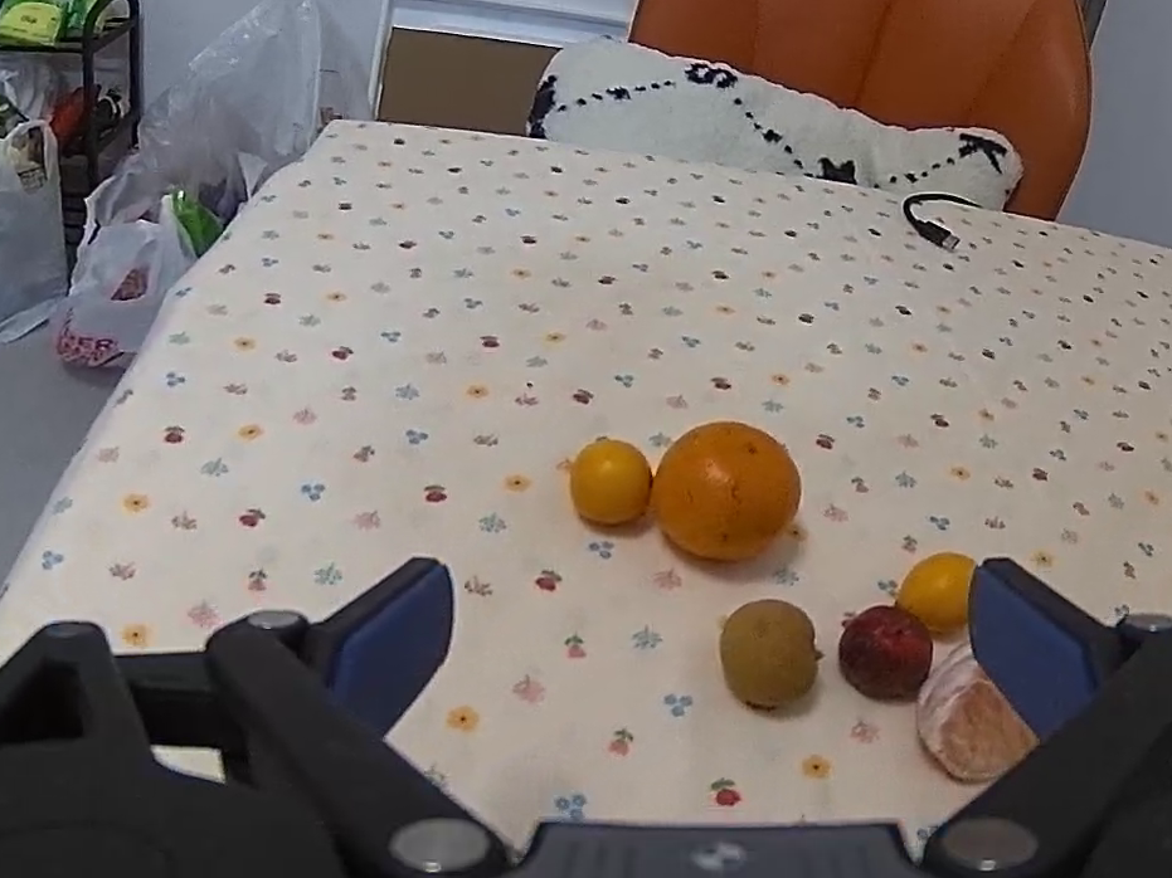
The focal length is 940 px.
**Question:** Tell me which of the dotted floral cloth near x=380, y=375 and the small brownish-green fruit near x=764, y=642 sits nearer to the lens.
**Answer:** the small brownish-green fruit

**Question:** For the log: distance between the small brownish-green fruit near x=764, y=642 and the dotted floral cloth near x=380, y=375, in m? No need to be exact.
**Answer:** 0.17 m

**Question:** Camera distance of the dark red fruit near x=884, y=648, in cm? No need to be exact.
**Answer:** 24 cm

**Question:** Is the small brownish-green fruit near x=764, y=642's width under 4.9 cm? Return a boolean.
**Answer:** true

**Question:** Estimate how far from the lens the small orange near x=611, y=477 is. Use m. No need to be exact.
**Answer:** 0.27 m

